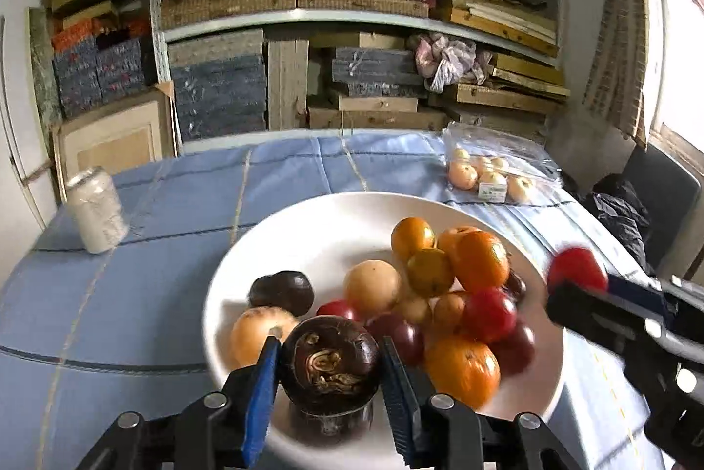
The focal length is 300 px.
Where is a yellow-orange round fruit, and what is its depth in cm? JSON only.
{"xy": [462, 368], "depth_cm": 13.7}
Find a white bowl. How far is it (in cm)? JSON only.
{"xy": [318, 236], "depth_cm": 27.0}
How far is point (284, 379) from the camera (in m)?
0.105
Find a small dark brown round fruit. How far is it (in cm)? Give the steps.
Location: (329, 362)
Opposite edges: (278, 365), (378, 365)
Apparent span = 378 - 278 = 100 px
Physical span: about 3.7 cm
Depth = focal length * physical span / apparent span = 300 * 3.7 / 100 = 11.1 cm
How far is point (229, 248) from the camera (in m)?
0.284
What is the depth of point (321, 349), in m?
0.104
